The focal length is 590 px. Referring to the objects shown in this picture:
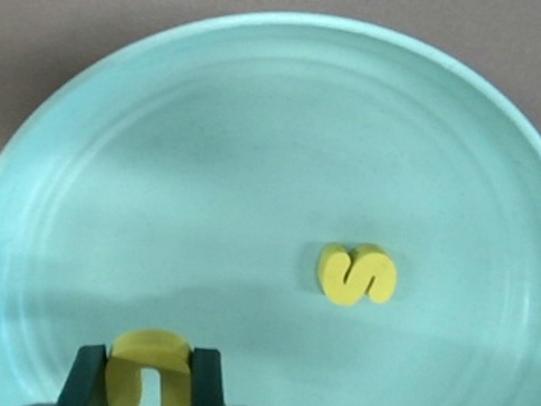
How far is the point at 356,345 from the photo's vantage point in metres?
0.216

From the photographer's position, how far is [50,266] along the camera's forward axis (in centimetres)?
19.3

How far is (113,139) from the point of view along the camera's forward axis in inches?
7.11

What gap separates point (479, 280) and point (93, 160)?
0.133 m

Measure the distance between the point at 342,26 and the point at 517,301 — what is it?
10.8cm

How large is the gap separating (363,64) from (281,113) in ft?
0.094

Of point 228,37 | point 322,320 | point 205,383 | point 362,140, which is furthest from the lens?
point 322,320

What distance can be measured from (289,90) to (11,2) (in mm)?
91

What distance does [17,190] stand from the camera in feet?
0.568

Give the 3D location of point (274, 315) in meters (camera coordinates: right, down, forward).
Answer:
(0.001, 0.039, 0.210)

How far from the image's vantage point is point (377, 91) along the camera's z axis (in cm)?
18.3

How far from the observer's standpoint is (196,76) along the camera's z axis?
17.4 centimetres

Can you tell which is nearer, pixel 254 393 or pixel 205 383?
pixel 205 383

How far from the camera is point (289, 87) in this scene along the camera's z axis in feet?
0.594

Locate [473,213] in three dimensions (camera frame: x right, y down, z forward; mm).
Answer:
(65, 3, 200)

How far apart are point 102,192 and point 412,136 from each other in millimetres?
101

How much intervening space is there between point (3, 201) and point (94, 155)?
3.1 centimetres

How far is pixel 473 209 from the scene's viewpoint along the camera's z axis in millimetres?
200

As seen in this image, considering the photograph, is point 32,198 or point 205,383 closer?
point 205,383

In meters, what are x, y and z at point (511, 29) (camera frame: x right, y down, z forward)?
(0.074, -0.054, 0.190)

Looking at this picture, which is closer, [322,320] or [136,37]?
[136,37]

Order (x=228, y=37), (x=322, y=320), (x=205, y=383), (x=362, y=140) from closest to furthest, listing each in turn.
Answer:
(x=205, y=383)
(x=228, y=37)
(x=362, y=140)
(x=322, y=320)

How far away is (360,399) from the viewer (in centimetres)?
22.3
